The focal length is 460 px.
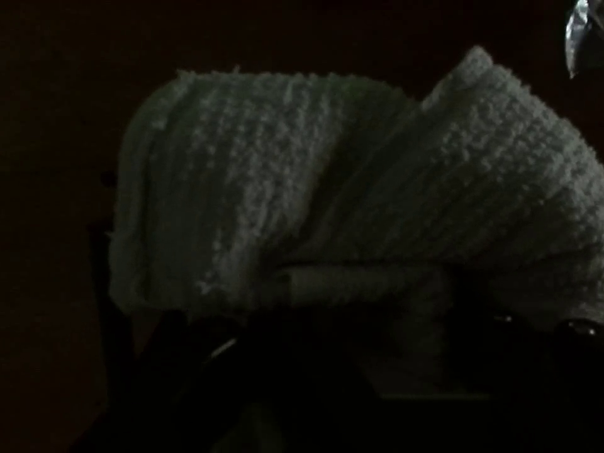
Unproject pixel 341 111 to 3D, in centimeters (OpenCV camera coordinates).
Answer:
(1.0, -2.8, 11.2)

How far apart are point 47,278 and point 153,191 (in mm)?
190

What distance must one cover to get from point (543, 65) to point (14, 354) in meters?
0.35

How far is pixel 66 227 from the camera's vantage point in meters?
0.26

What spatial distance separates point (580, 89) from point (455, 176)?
0.22 m

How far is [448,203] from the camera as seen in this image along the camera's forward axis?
0.11 m

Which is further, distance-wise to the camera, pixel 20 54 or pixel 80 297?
pixel 80 297

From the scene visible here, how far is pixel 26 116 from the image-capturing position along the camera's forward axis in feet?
0.81

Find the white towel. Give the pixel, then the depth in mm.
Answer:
[257, 163], 105 mm

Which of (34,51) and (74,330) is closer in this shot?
(34,51)

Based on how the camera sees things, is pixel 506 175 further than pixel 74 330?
No

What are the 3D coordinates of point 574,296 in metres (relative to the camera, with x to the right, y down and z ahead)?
(0.068, 0.017, 0.118)

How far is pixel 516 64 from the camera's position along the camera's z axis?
0.883 feet

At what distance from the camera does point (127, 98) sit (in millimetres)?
250

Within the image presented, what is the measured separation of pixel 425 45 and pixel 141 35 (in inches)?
6.15

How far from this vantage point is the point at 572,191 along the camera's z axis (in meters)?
0.11

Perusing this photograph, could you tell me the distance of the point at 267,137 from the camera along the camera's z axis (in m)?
0.11

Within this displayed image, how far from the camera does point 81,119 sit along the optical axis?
0.25m
